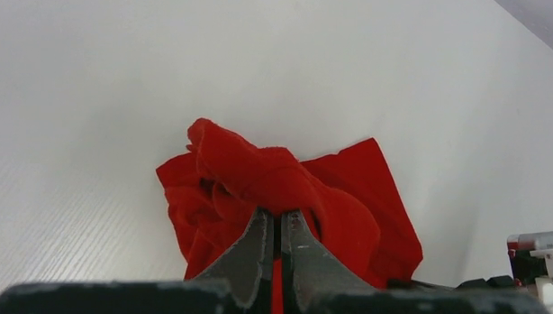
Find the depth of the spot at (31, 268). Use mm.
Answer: 307
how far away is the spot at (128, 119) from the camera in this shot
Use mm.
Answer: 356
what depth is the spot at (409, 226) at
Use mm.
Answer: 420
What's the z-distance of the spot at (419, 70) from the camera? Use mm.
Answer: 483
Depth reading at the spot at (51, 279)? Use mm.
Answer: 309
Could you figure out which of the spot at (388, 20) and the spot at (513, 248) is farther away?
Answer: spot at (388, 20)
